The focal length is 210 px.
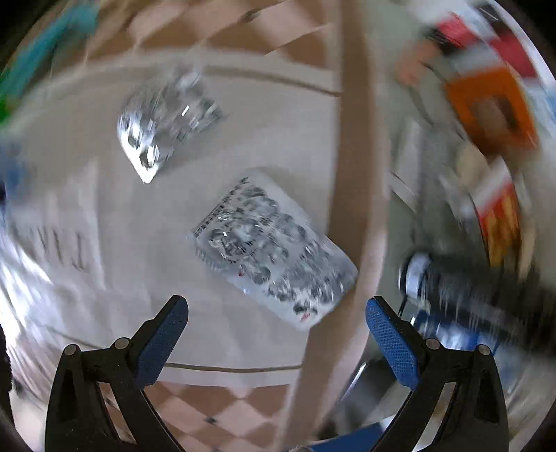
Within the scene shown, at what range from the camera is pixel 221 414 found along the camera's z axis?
0.501 ft

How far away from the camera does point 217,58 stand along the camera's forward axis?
0.117 m

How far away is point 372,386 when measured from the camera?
0.627ft

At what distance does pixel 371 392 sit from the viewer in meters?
0.190

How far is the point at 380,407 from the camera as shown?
198 millimetres

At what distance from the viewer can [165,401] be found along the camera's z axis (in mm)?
138

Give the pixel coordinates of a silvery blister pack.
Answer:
(275, 252)

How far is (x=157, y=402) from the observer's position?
0.136 m

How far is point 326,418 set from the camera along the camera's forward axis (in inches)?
7.25
